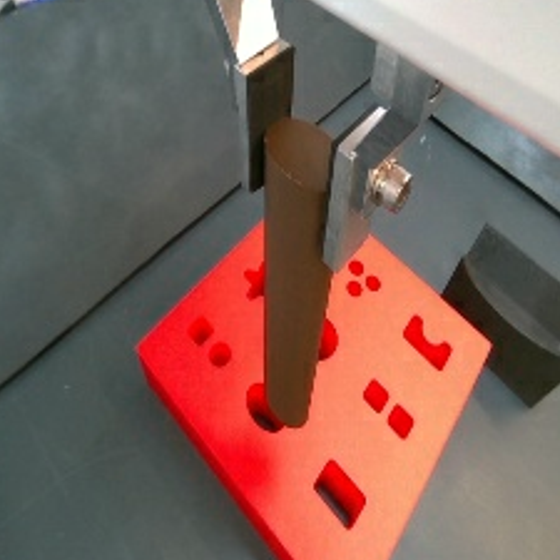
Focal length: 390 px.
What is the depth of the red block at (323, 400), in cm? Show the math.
True span ≈ 23.1 cm
Endpoints: (233, 491), (431, 292)
Span in pixels = √((431 − 233)² + (491 − 292)²) = 281 px
Distance = focal length × true span ÷ span in pixels = 390 × 23.1 ÷ 281 = 32.1 cm
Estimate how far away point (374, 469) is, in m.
0.301
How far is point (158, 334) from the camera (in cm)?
33.8
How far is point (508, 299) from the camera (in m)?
0.443
